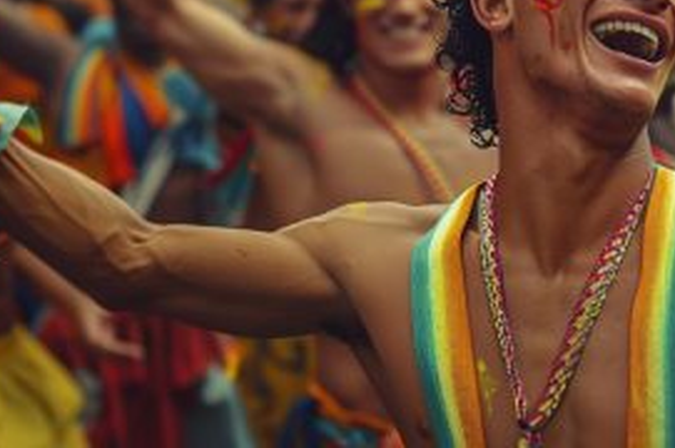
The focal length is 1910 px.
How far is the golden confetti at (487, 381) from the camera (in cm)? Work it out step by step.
Edge pixels: (480, 357), (488, 410)
Real size ≈ 7.4 cm
Size in the image = √((488 − 480)² + (410 − 357)²) = 54 px
Depth = focal length × real size / size in the image = 1910 × 7.4 / 54 = 261.7 cm
